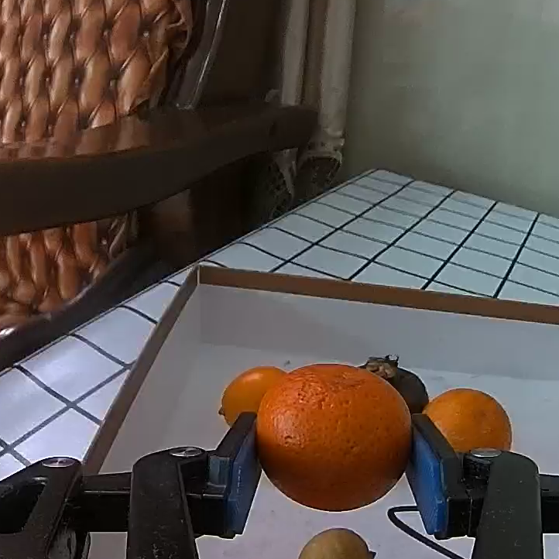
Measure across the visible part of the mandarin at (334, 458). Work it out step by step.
Physical size ≈ 3.4 cm
Endpoints: (334, 364), (334, 510)
Size in the image = 510 - 364 = 146 px
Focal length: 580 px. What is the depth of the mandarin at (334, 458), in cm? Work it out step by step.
Depth = focal length × physical size / size in the image = 580 × 3.4 / 146 = 13.5 cm
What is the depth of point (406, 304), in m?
0.289
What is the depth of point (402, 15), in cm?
60.8
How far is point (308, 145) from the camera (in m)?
0.673
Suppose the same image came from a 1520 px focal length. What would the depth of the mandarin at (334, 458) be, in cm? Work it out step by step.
Depth = focal length × physical size / size in the image = 1520 × 3.4 / 146 = 35.4 cm
